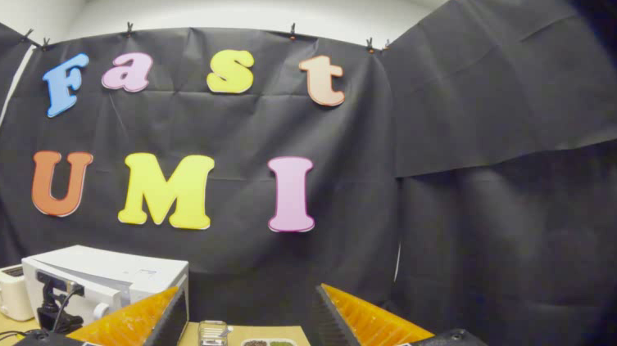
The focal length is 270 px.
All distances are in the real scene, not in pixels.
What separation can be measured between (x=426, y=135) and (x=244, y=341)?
1076 millimetres

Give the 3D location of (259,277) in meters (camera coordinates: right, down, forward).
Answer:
(-0.167, 0.443, 0.907)

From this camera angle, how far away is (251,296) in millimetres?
886

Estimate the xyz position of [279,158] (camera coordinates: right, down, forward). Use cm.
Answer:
(-10.6, -6.3, 98.9)

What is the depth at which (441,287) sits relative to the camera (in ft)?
2.758

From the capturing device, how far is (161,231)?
0.832 m

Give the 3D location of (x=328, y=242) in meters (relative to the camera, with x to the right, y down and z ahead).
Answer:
(0.086, 0.307, 1.017)

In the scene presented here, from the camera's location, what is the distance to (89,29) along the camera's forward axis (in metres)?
0.879

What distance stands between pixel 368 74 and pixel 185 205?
106.7 cm

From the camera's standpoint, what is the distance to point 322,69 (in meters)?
1.148

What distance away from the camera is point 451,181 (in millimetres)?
900

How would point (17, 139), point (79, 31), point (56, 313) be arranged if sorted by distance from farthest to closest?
point (79, 31)
point (17, 139)
point (56, 313)

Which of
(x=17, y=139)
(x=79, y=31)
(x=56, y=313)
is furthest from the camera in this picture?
(x=79, y=31)

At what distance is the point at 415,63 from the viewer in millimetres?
1068

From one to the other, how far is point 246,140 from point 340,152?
1.256 ft

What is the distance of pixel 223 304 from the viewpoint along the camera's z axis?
2.780ft

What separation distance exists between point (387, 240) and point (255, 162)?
683mm

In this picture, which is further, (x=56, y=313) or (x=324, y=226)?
(x=324, y=226)

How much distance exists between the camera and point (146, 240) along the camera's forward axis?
2.653 ft

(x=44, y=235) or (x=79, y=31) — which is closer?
(x=44, y=235)

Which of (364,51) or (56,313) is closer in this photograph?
(56,313)

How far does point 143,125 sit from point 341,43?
1.050 meters

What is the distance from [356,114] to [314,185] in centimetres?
41.1
